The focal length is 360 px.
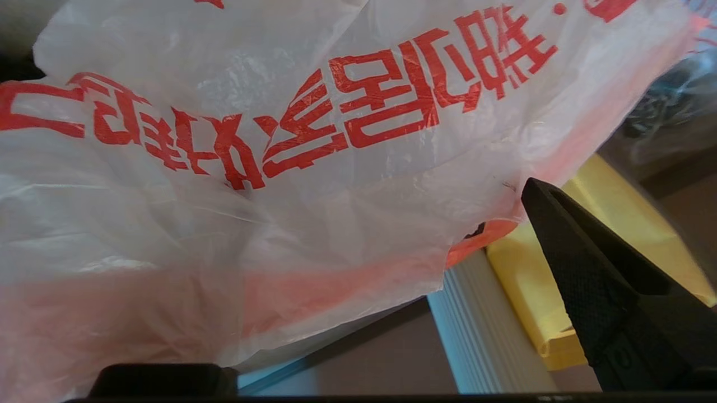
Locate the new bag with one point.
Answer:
(336,140)

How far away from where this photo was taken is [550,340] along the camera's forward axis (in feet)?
1.748

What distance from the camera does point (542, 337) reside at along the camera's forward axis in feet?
1.781
